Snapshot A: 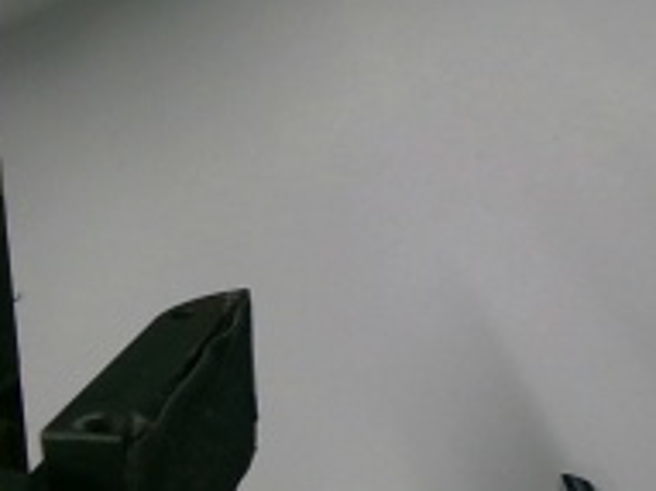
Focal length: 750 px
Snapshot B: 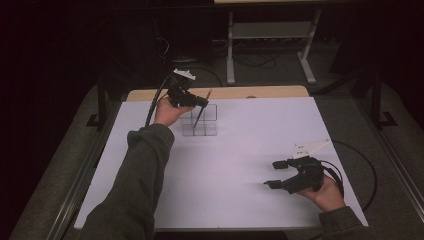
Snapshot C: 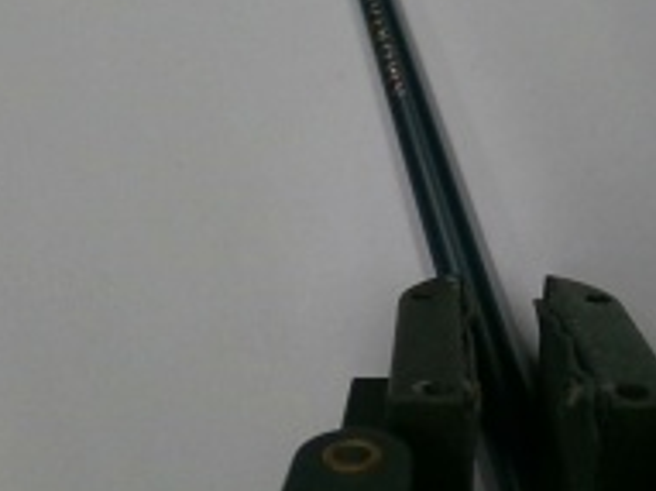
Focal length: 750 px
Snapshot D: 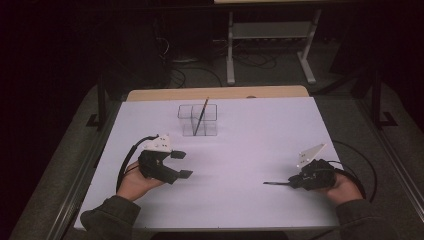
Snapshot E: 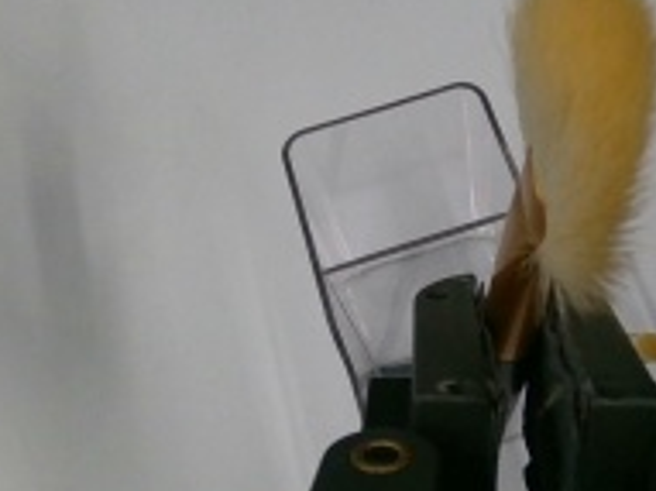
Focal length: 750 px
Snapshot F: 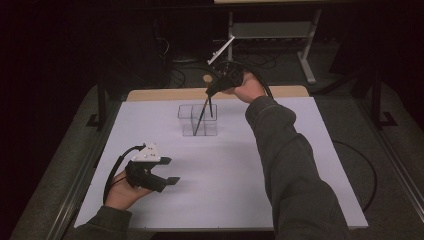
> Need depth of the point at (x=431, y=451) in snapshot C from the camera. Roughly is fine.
About 7 centimeters from the camera.
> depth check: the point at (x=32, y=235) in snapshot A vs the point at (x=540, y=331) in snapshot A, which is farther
The more distant is the point at (x=32, y=235) in snapshot A.
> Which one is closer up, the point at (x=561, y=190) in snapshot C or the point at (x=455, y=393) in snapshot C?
The point at (x=455, y=393) in snapshot C, I think.
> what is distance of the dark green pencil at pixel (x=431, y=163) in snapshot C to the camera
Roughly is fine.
Estimated at 12 centimeters.
